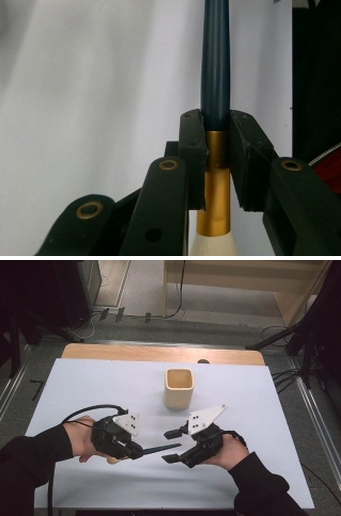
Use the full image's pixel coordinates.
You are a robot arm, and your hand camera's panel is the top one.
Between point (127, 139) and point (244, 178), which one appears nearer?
point (244, 178)

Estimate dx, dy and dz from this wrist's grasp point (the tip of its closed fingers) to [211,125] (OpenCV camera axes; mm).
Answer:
(-4, -9, -24)

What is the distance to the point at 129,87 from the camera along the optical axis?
222mm

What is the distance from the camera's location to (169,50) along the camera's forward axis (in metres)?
0.230

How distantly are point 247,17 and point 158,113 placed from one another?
141 mm

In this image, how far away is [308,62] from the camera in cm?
23.1

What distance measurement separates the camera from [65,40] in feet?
0.751

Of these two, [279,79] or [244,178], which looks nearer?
[244,178]

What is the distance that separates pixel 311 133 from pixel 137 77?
180mm

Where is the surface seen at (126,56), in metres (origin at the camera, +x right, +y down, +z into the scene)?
(-0.042, -0.069, 0.227)

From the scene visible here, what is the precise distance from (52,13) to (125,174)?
0.560ft

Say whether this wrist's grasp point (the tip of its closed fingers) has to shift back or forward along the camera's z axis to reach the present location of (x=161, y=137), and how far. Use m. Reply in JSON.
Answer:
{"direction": "forward", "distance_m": 0.101}

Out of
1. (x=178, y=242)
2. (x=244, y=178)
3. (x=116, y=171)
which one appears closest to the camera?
(x=178, y=242)

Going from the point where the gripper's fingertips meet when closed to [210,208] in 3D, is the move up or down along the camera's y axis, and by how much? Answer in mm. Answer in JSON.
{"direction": "down", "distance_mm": 25}

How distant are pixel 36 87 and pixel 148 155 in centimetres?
11.8

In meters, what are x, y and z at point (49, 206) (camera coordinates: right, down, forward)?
(-0.099, 0.065, 0.200)

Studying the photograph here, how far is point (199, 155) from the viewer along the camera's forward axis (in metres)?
0.072

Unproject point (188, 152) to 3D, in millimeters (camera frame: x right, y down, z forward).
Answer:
(6, 8, 73)

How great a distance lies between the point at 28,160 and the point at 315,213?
219mm

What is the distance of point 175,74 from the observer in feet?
0.739

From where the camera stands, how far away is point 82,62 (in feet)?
0.738

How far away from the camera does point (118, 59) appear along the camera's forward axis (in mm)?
227

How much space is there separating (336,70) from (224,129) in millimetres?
204

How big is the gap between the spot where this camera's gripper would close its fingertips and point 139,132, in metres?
0.113

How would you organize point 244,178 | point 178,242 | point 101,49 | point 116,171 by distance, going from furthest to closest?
point 101,49, point 116,171, point 244,178, point 178,242

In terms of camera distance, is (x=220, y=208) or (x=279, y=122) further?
(x=279, y=122)

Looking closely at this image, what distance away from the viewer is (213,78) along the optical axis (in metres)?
0.086
